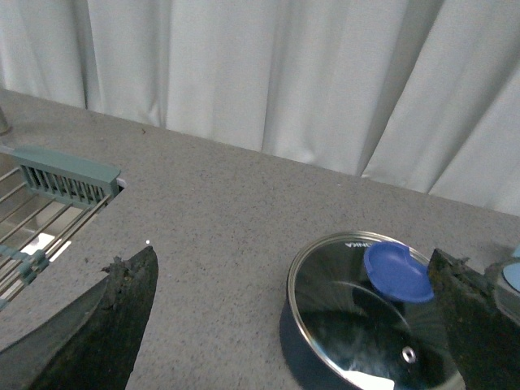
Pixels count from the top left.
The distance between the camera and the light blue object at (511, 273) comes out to 0.446 metres.
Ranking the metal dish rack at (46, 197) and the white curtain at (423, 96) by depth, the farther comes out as the metal dish rack.
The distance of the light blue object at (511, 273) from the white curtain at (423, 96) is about 0.280 metres.
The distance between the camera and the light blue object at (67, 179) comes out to 0.558 metres.
